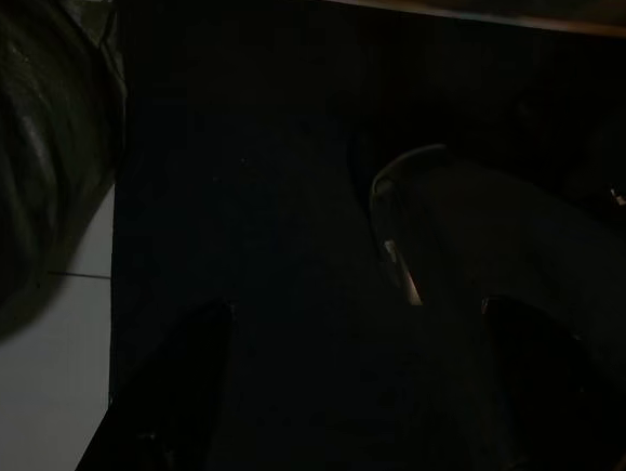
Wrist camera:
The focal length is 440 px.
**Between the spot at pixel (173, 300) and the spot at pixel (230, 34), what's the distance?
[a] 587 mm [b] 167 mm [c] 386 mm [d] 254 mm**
c

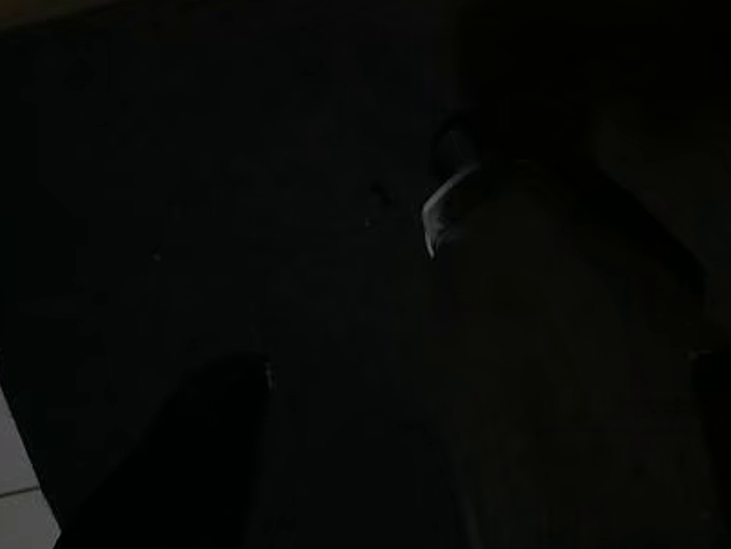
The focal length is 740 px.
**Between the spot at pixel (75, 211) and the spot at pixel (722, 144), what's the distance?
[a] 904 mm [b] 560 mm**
b

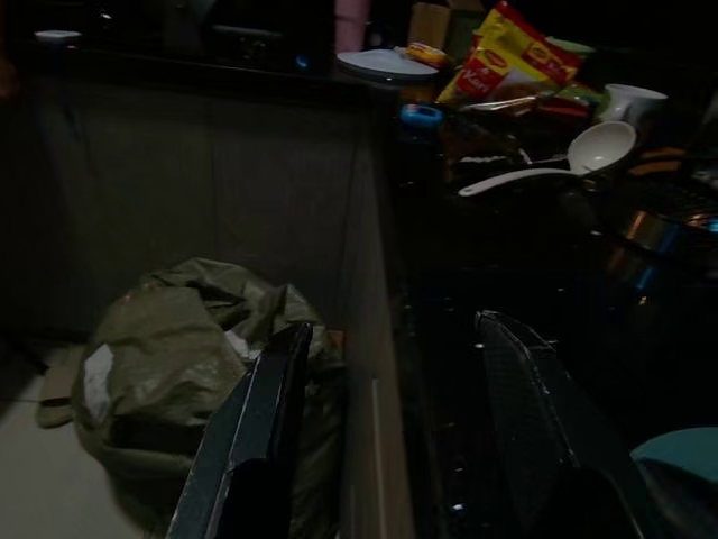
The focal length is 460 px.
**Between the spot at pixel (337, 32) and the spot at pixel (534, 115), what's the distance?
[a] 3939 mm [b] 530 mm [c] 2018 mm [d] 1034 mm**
b

